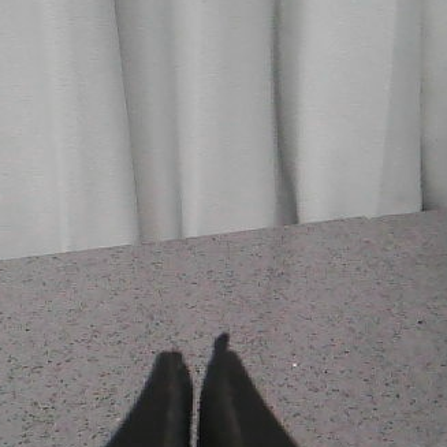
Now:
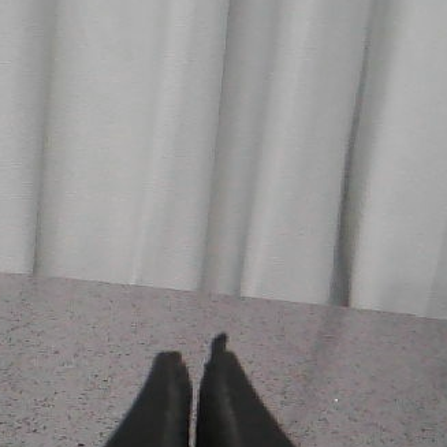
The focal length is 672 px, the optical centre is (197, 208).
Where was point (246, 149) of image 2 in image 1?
[160, 80]
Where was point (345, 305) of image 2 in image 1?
[293, 220]
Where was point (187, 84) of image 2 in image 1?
[75, 27]
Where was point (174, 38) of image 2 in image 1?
out of view
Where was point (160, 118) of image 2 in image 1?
[53, 70]
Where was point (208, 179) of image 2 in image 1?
[123, 126]
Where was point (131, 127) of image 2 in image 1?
[23, 83]
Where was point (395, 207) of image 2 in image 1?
[332, 112]
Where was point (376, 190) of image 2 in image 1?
[309, 98]
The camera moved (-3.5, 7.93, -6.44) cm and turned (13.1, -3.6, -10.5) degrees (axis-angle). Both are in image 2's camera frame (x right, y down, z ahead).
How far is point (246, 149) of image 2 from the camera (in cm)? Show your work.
Match in image 1: (160, 80)
Lens distortion: small
Corrected for the turn = (160, 80) rotated by (-13.1, 3.6, 10.5) degrees = (212, 234)
Shift in y = 234 - 149 = 85 px
Pixels from centre = 234 - 208 = 26 px
Depth = (focal length · move down - pixels from centre · move ahead) / shift = (672 · 7.93 - 26 · (-6.44)) / 85 = (5328.96 - (-167.44)) / 85 = 5496.4 / 85 = 64.7 cm
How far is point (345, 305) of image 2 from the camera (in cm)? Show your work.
Match in image 1: (293, 220)
Lens distortion: small
Corrected for the turn = (293, 220) rotated by (-13.1, 3.6, 10.5) degrees = (322, 400)
Shift in y = 400 - 305 = 95 px
Pixels from centre = 400 - 208 = 192 px
Depth = (focal length · move down - pixels from centre · move ahead) / shift = (672 · 7.93 - 192 · (-6.44)) / 95 = (5328.96 - (-1236.48)) / 95 = 6565.44 / 95 = 69.1 cm
